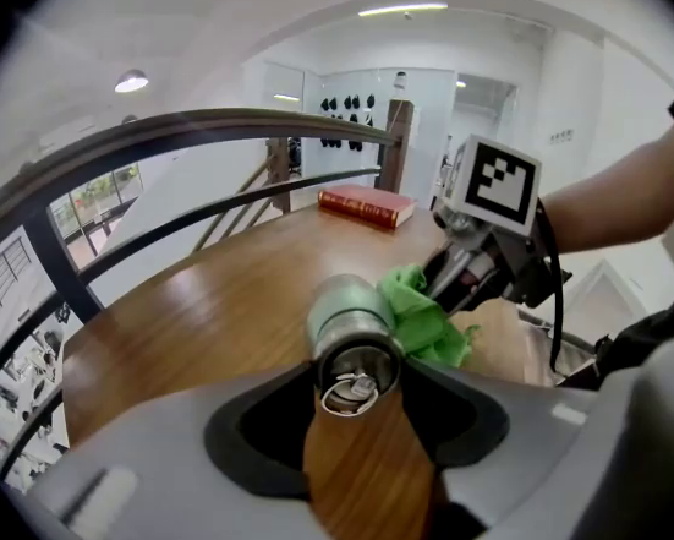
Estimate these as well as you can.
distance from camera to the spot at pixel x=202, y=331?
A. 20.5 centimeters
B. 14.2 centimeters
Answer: A.
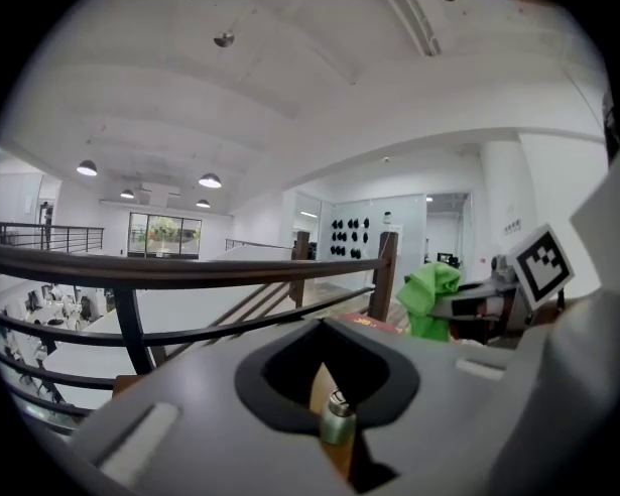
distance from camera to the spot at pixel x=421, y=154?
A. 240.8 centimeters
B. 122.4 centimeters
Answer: A.
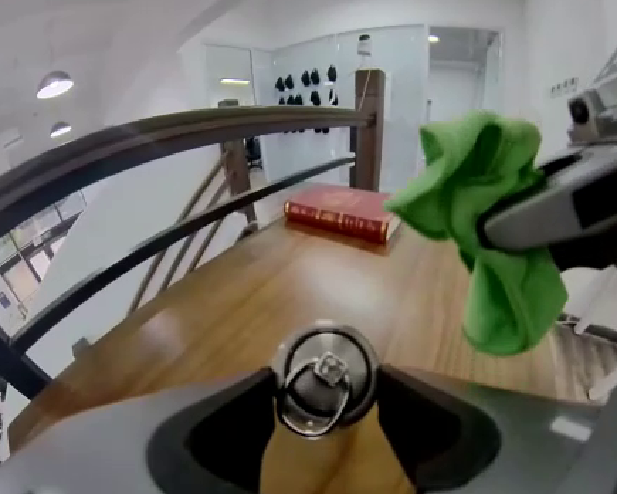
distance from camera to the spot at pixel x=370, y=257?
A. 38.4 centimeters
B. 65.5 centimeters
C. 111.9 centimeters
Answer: A.
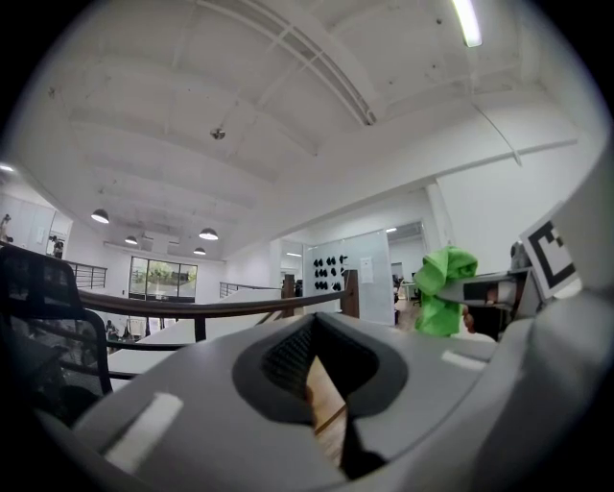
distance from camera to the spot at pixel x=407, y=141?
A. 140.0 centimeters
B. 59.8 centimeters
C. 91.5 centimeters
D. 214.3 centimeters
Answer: A.
